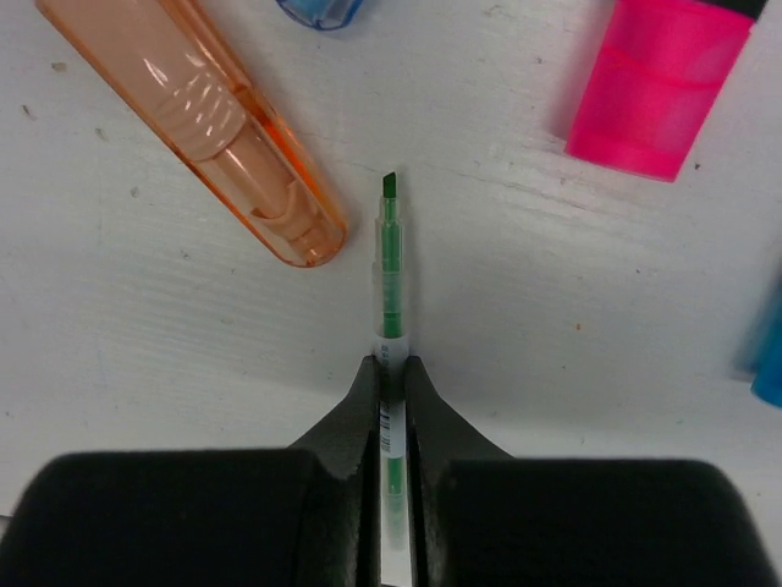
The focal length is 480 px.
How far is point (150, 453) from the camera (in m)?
0.035
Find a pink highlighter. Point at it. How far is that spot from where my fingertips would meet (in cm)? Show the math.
Where the fingertips would meet: at (396, 358), depth ≈ 14.9 cm
Pink highlighter: at (668, 51), depth ≈ 9.0 cm
Ahead = object depth − fingertip depth = 9.0 − 14.9 = -5.9 cm
Right of the fingertips ≈ 5.2 cm
Down from the fingertips ≈ -6.5 cm
Total distance = √(ahead² + right² + down²) = √((-5.9)² + 5.2² + (-6.5)²) = 10.2 cm
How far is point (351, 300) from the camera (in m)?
0.140
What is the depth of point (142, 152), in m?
0.121
